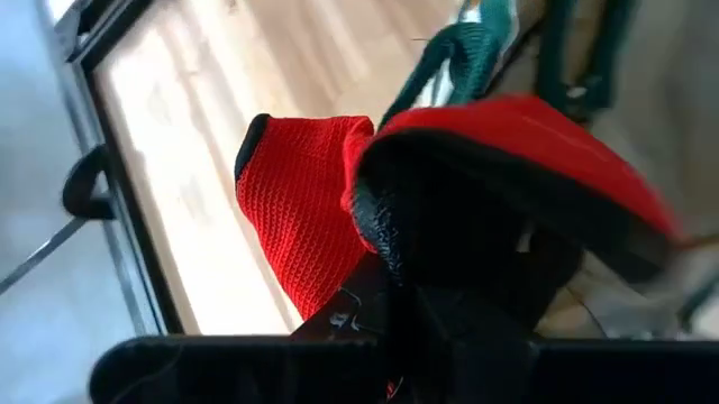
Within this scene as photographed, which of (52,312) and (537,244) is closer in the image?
(537,244)

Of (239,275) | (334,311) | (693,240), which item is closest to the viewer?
(334,311)

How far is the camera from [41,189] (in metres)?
2.194

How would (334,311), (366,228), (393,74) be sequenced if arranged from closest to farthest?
(334,311), (366,228), (393,74)

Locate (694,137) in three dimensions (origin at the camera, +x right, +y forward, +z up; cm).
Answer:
(21.7, 23.4, 4.4)

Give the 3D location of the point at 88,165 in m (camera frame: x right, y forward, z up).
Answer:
(-0.346, 0.454, 0.049)

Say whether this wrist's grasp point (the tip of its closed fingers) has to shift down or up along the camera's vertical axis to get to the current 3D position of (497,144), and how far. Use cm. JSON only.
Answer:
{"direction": "up", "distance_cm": 3.3}

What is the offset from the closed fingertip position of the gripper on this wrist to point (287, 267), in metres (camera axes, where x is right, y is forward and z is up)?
(-0.034, 0.005, -0.001)

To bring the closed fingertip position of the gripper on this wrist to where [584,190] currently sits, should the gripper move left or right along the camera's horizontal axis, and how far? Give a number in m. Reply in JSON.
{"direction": "right", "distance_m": 0.045}

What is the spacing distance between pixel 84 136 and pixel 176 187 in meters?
0.182

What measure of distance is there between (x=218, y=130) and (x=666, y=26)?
0.411m

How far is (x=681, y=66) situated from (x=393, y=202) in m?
0.276

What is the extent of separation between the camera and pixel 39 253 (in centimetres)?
215.8

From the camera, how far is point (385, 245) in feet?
0.275

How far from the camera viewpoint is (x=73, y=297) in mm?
1987

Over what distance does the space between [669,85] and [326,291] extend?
27.7 centimetres

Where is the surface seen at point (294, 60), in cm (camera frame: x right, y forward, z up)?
(-6.9, 37.6, 15.0)

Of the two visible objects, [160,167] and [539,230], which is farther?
[160,167]

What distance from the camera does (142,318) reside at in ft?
1.398

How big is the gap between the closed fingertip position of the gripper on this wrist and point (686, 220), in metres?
0.234

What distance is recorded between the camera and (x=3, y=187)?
2395 millimetres

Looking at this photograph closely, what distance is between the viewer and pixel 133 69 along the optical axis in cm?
49.1

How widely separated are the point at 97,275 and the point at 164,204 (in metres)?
1.898

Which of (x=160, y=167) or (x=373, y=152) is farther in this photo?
(x=160, y=167)

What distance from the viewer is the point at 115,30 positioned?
0.498m

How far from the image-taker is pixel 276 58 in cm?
38.6

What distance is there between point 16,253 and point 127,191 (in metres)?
2.629
